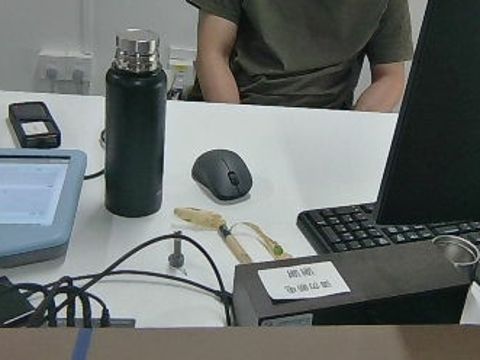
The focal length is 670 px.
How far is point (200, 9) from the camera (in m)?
1.510
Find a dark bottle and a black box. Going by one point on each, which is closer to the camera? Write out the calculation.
Dark bottle: at (137, 82), depth: about 76.6 cm
Black box: at (408, 283), depth: about 67.2 cm
Comparison: 67.2 < 76.6
Answer: black box
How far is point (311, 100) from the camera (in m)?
1.518
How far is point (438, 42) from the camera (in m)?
0.556
